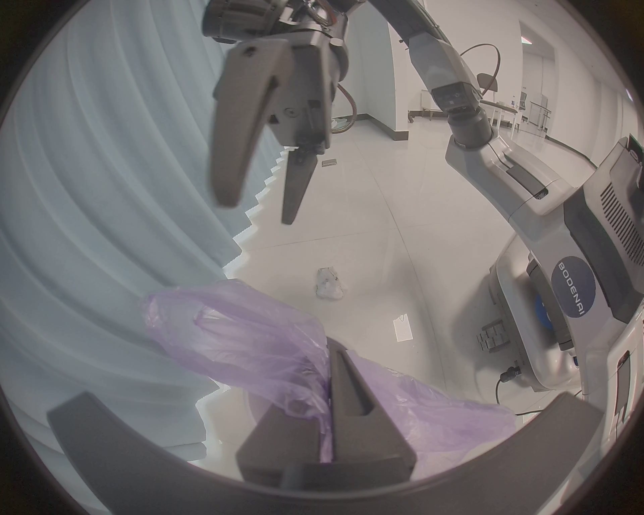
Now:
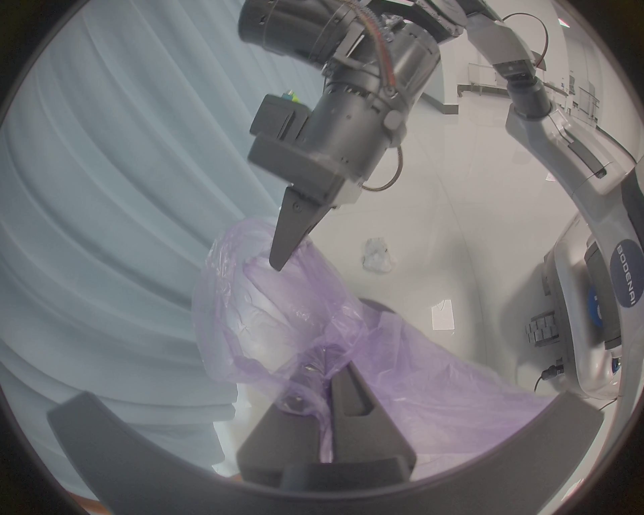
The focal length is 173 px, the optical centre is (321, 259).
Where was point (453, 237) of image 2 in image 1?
[401, 260]
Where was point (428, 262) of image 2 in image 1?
[378, 285]
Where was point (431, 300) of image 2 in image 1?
[384, 321]
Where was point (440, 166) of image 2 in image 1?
[388, 192]
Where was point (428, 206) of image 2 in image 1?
[376, 232]
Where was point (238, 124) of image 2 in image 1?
[194, 153]
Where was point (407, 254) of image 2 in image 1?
[357, 279]
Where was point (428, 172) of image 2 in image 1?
[376, 198]
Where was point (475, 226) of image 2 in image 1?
[421, 247]
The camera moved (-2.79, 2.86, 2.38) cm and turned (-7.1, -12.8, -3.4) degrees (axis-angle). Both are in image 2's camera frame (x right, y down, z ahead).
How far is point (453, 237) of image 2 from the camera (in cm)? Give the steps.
Same point in image 1: (401, 260)
Lens distortion: too large to triangulate
Depth ≈ 51.6 cm
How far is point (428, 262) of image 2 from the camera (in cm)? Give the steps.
Same point in image 1: (378, 285)
Lens distortion: too large to triangulate
Depth ≈ 51.1 cm
